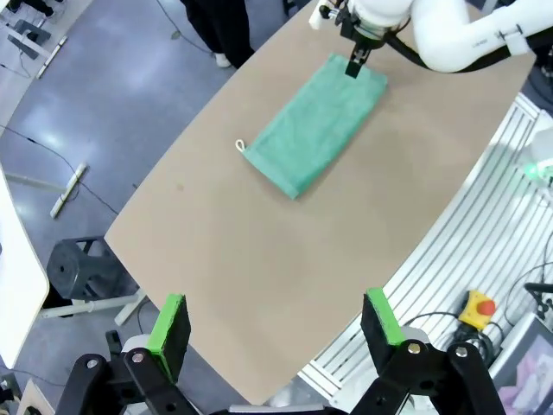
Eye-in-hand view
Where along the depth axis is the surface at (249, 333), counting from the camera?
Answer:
65.9 cm.
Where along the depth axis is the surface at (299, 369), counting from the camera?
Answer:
62.5 cm.
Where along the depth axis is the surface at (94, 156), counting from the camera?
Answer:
192.6 cm.
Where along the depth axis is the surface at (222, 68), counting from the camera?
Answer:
178.0 cm.
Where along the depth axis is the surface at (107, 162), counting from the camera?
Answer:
188.8 cm.
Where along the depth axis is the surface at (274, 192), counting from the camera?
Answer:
68.9 cm.
